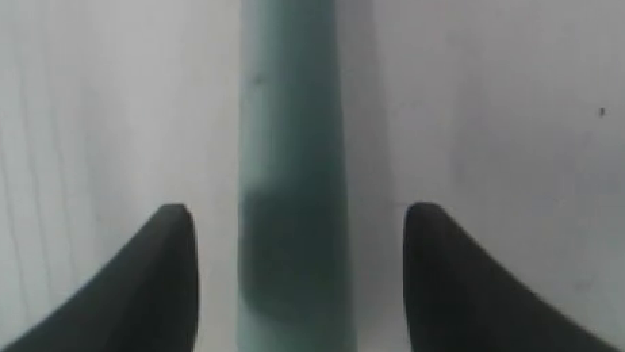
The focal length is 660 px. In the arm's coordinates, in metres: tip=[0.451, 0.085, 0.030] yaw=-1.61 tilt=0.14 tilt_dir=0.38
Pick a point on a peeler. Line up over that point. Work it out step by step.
Peeler: at (291, 123)
Where the gripper would land: (301, 249)
Offset right in the image ~ -0.003 m
Offset up in the image ~ 0.024 m
Image right, in the arm's axes = (cos(yaw), sin(yaw)) = (cos(-1.61), sin(-1.61)) = (-0.039, -0.999)
Image up, in the arm's axes = (-sin(yaw), cos(yaw)) = (0.999, -0.039)
Move = offset right * image right + offset up * image up = -0.003 * (-0.039, -0.999) + 0.024 * (0.999, -0.039) = (0.024, 0.002) m
New position = tip + move = (0.451, 0.085) + (0.024, 0.002) = (0.475, 0.087) m
Length of the move = sqrt(0.024**2 + 0.002**2) = 0.024 m
Lined up before moving (within 0.02 m)? 0.024 >= 0.02, so no
